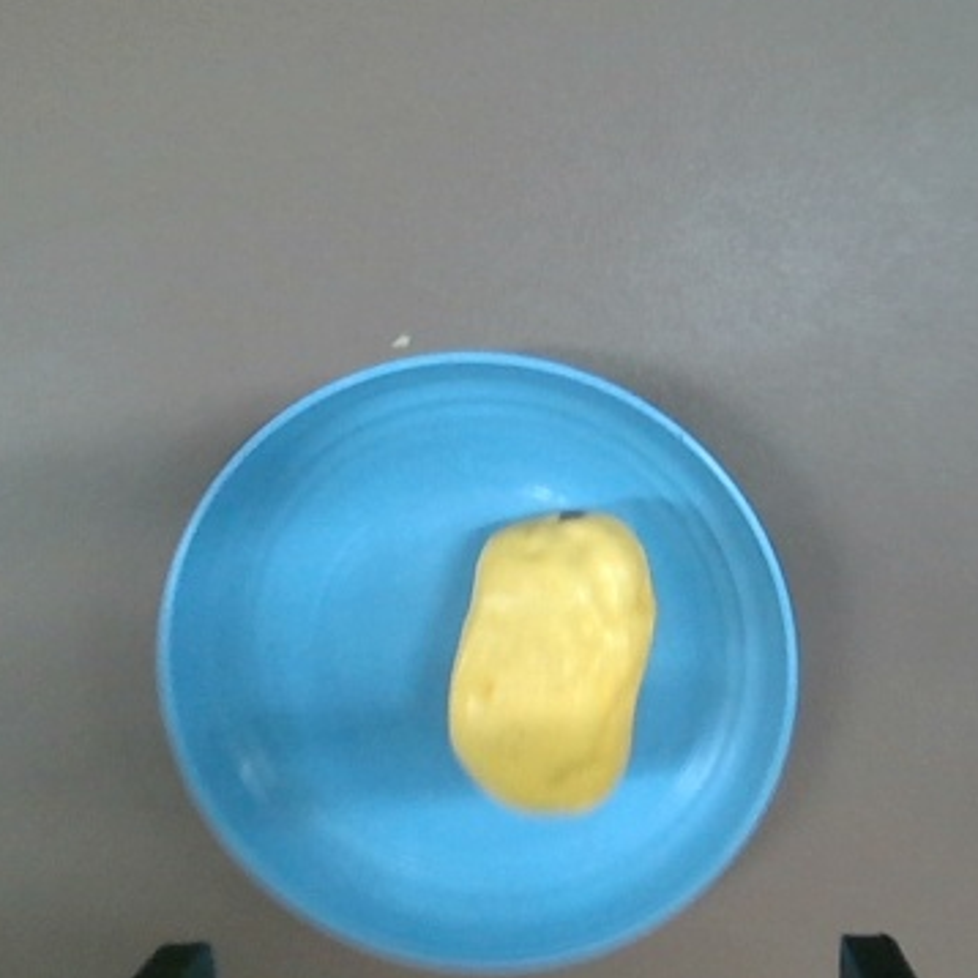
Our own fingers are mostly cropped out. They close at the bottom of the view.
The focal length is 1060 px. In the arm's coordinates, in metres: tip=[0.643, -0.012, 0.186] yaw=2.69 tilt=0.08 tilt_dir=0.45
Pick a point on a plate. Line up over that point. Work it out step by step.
Plate: at (315, 596)
Going straight down, the gripper lands at: (584, 684)
Error right in the image ≈ -0.088 m
Error up in the image ≈ 0.022 m
Image right, in the arm's axes = (cos(yaw), sin(yaw)) = (cos(2.69), sin(2.69)) = (-0.900, 0.436)
Image up, in the arm's axes = (-sin(yaw), cos(yaw)) = (-0.436, -0.900)
Move = error right × image right + error up × image up = -0.088 × (-0.900, 0.436) + 0.022 × (-0.436, -0.900) = (0.070, -0.058) m
Goal = tip + move = (0.643, -0.012) + (0.070, -0.058) = (0.713, -0.070) m
Length of the move = √(0.070² + (-0.058)²) = 0.091 m
Already lined up (within 0.02 m)? 0.091 ≥ 0.02, so no
